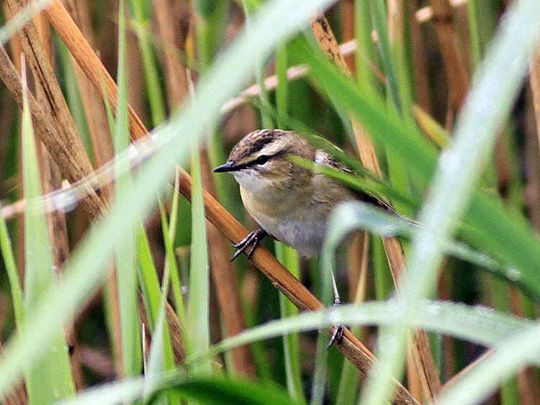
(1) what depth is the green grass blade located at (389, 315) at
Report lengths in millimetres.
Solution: 277 millimetres
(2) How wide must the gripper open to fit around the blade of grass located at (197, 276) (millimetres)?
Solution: 6 millimetres
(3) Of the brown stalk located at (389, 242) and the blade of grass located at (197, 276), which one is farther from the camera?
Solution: the brown stalk
